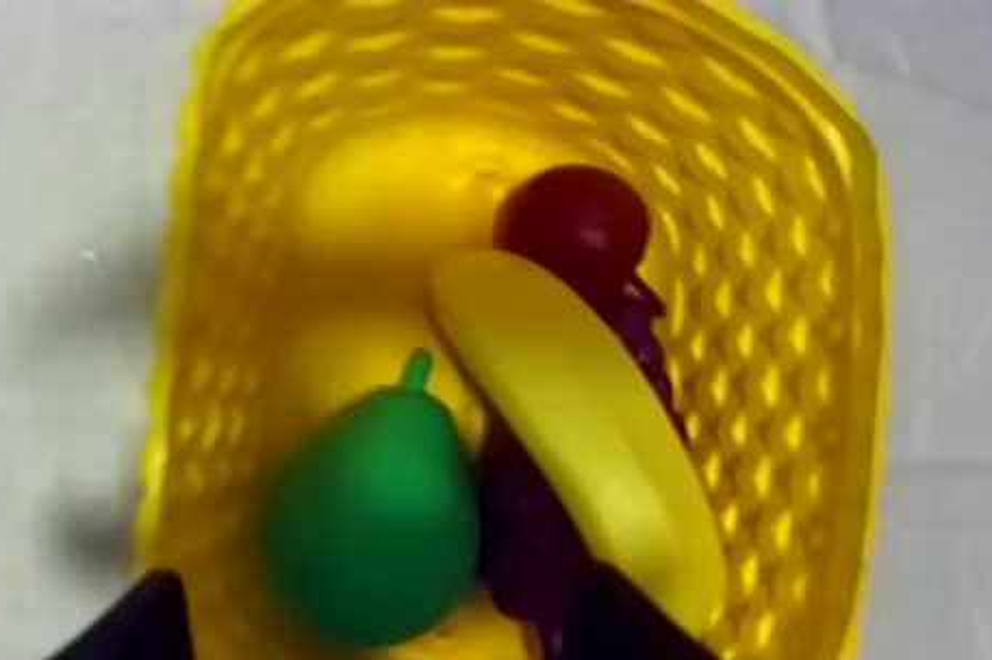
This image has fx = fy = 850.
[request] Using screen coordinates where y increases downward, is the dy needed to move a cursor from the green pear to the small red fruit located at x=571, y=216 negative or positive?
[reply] Negative
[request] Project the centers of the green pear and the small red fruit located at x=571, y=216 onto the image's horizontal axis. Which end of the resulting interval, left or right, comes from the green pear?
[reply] Left
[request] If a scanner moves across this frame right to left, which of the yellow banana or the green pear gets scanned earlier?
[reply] The yellow banana
